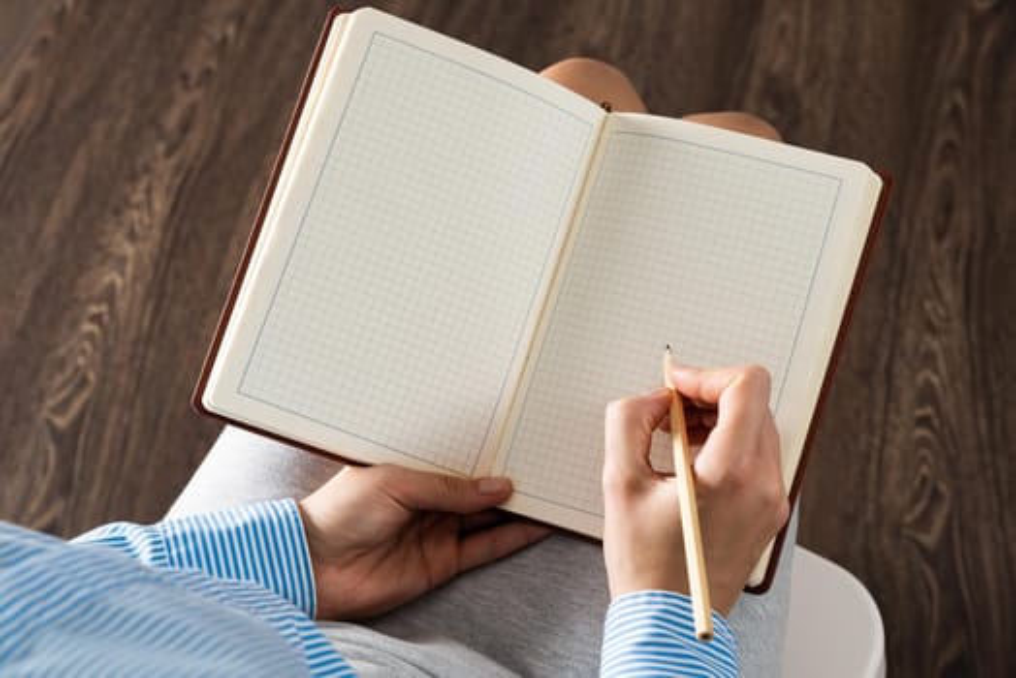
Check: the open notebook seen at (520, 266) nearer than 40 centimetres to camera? No
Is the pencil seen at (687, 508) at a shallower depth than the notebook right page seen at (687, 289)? Yes
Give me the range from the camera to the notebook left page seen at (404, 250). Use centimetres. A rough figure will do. 83
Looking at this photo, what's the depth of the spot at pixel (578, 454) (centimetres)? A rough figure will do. 83
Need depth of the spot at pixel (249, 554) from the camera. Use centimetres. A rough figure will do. 80
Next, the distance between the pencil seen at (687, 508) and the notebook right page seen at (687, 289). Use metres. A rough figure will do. 0.15
